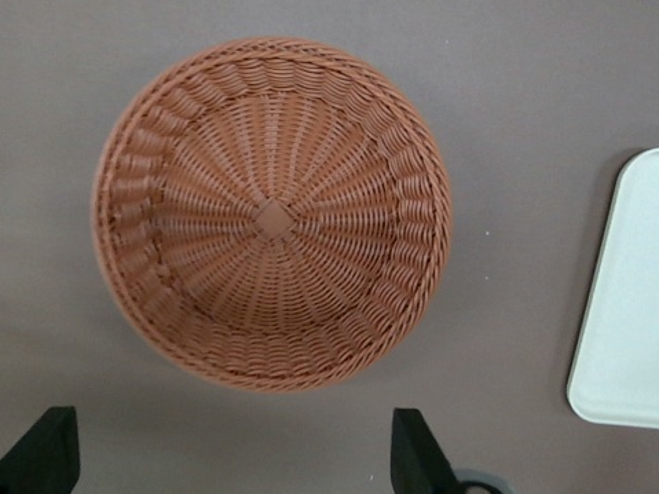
Question: Along the approach axis, how far is the round reddish-brown wicker basket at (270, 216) ahead of the jaws? Report lengths in cm. Round it.
Answer: about 33 cm

Question: pointing line of jaws within 5 cm of the round reddish-brown wicker basket
Answer: yep

